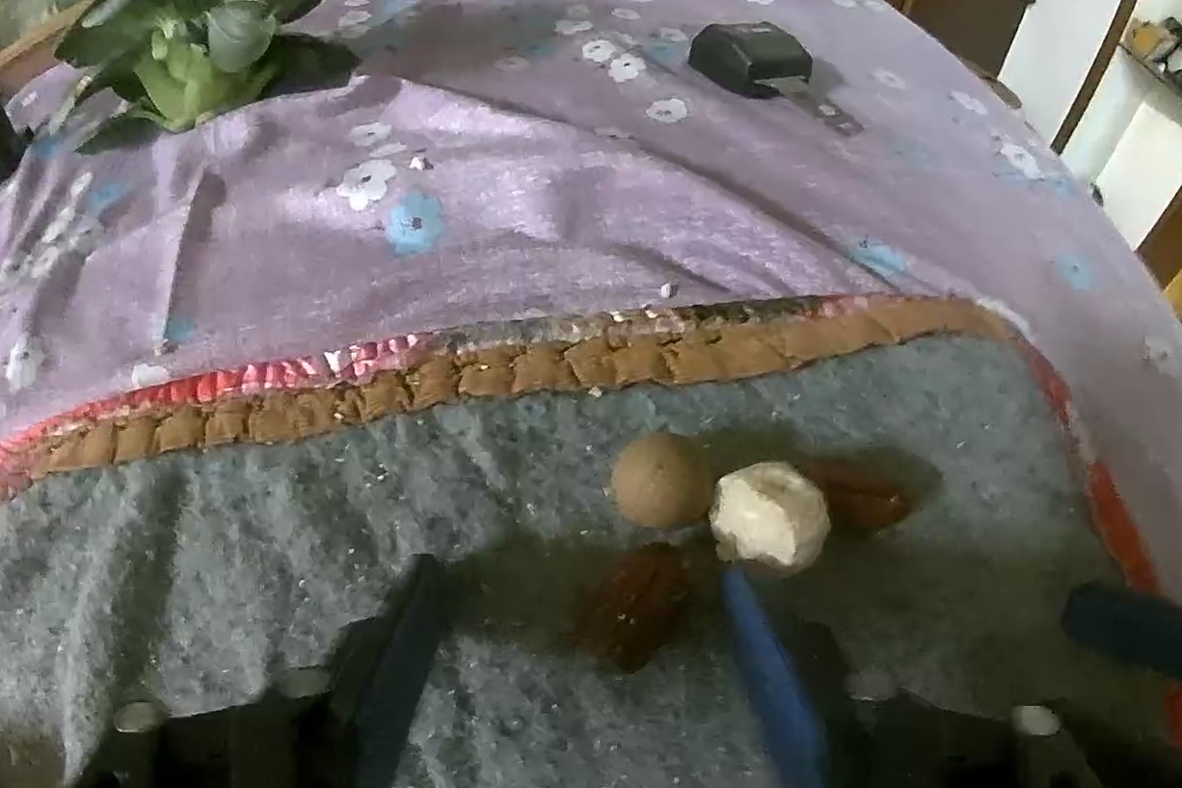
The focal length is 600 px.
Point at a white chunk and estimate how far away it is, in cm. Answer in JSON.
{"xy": [771, 519], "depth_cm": 11.4}
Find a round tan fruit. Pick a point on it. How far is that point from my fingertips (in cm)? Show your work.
Where the fingertips would meet: pixel (583, 584), depth ≈ 13.1 cm
Round tan fruit: pixel (658, 478), depth ≈ 12.0 cm
Forward = object depth - fingertip depth = 12.0 - 13.1 = -1.1 cm
Right of the fingertips ≈ 1.5 cm
Down from the fingertips ≈ -2.5 cm
Distance = √(forward² + right² + down²) = √((-1.1)² + 1.5² + (-2.5)²) = 3.1 cm
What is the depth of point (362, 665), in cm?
8.0
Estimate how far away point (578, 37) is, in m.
0.28
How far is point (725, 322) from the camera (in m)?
0.16
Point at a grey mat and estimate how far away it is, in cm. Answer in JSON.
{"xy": [207, 572], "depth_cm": 11.9}
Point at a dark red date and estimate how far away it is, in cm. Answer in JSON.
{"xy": [636, 606], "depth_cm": 11.5}
